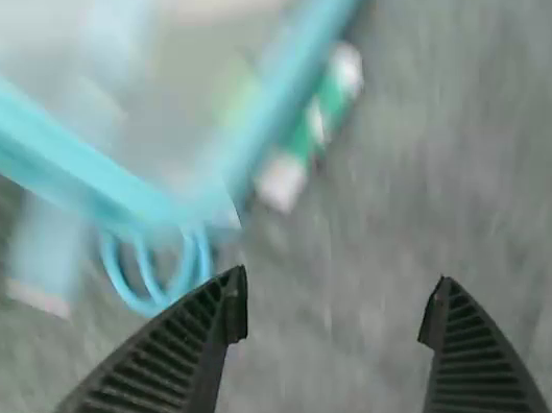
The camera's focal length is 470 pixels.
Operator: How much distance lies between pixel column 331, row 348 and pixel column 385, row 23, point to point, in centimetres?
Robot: Estimated: 17.4 cm.
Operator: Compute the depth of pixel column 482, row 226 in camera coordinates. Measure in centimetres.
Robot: About 25.1 cm from the camera.
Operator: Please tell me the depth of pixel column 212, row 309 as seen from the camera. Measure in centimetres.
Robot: Estimated at 11.7 cm.
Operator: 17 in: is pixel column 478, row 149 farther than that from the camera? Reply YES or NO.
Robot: NO.
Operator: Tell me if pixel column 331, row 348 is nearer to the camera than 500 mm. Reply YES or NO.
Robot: YES.
